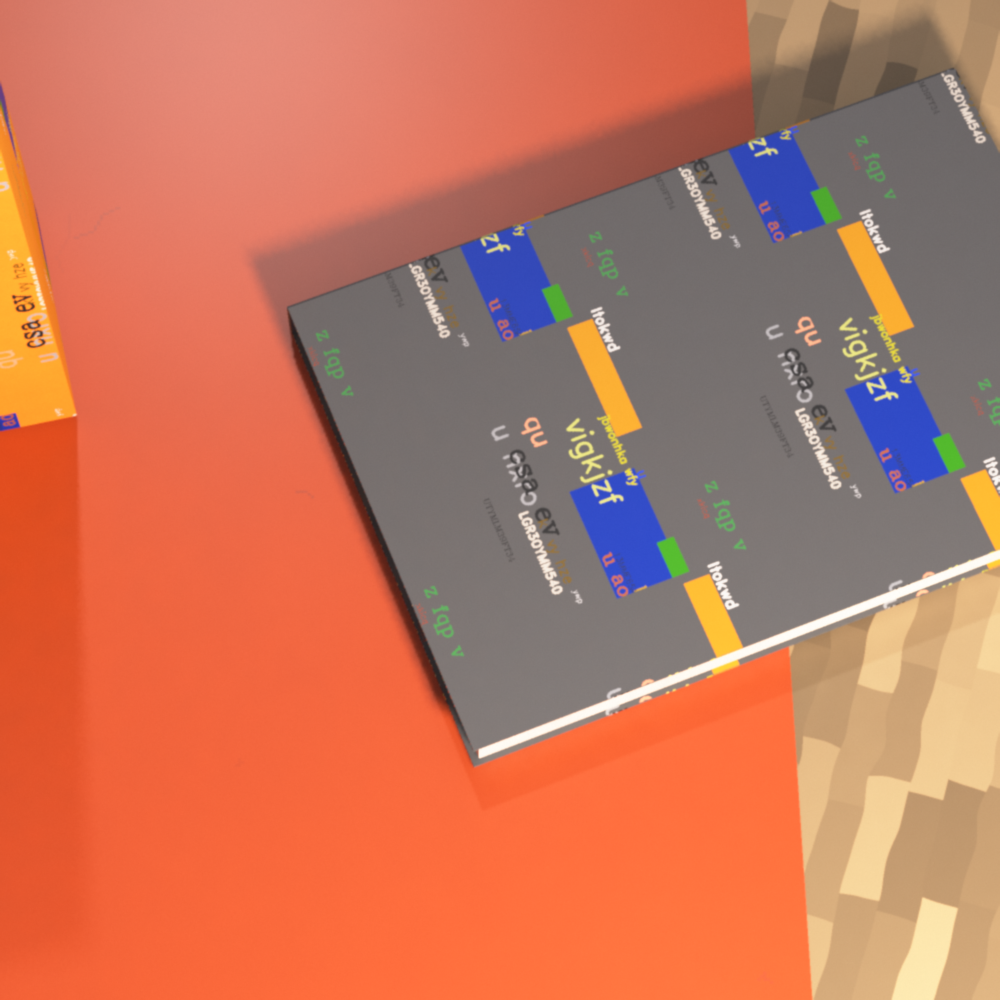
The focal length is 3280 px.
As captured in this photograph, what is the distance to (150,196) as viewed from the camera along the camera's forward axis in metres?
0.884

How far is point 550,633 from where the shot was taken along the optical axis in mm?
822

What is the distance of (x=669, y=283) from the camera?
85.9 centimetres

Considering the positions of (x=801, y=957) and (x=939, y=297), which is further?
(x=939, y=297)

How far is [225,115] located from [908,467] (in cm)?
21.1

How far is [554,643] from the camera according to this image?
82.1 cm

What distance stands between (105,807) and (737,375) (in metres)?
0.196

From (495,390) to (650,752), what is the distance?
10.2cm

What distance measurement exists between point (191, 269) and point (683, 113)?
141mm

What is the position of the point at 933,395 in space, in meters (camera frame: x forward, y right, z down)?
(0.847, 0.112, -0.027)

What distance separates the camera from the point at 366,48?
902mm

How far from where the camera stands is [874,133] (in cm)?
87.7

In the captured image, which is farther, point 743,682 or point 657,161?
point 657,161

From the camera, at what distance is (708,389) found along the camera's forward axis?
848mm

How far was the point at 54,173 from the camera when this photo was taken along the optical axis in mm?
887

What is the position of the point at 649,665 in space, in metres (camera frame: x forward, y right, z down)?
(0.819, 0.037, 0.041)

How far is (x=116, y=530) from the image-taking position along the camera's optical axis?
0.847 metres

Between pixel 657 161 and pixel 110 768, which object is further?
pixel 657 161

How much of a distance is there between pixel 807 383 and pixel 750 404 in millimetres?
16

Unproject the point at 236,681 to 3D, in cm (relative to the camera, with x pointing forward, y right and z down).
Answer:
(83.1, -6.7, 4.6)

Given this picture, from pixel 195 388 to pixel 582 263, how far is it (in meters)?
0.107
